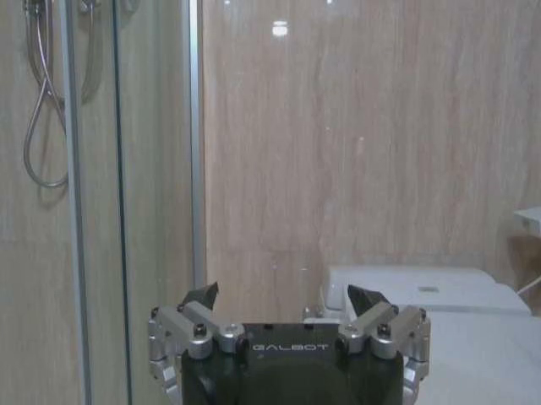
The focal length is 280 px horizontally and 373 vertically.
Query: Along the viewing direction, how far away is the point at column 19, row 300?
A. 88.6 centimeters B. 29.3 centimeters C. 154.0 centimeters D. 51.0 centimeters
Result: A
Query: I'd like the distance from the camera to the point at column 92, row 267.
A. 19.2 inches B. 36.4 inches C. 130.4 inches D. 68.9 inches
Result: A
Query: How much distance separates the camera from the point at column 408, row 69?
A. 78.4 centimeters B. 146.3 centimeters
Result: A
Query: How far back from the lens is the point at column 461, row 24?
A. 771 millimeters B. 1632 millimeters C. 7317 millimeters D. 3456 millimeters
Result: A
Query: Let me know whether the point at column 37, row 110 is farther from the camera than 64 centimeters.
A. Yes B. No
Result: A
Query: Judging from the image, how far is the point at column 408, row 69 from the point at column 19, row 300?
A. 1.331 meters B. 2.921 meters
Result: A
